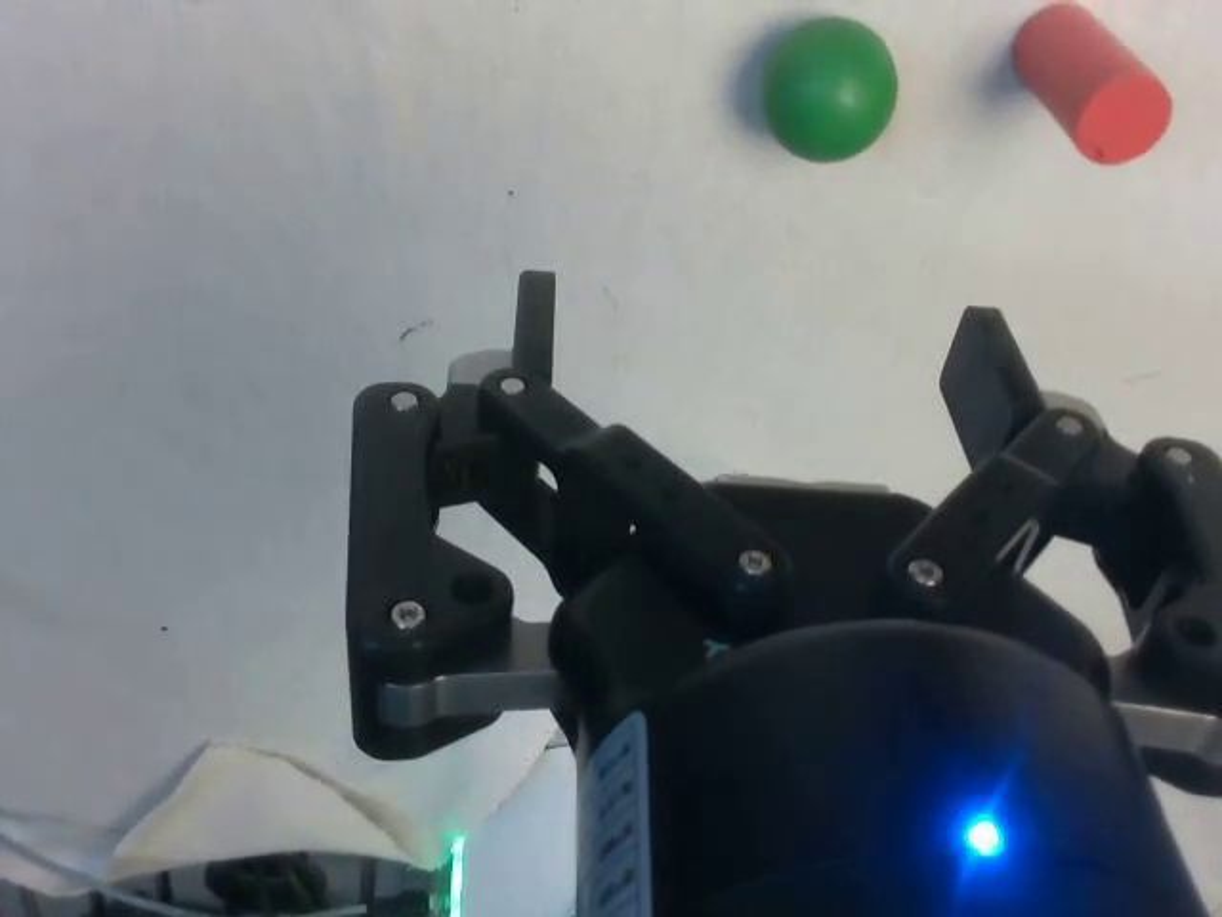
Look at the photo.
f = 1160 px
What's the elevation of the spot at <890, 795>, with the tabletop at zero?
It's 32.8 centimeters up.
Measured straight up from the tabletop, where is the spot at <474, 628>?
Its height is 29.0 centimeters.
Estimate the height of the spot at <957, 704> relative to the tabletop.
Its height is 31.8 centimeters.
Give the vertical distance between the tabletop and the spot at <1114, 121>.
It's 6.0 centimeters up.
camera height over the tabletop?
It's 38.8 centimeters up.
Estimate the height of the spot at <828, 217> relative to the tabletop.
It's 0.0 centimeters up.
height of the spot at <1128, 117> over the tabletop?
It's 6.0 centimeters up.
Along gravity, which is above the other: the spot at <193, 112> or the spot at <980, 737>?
The spot at <980, 737> is higher.
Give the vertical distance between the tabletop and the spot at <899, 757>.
It's 32.4 centimeters up.
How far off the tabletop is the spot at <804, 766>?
It's 32.4 centimeters up.
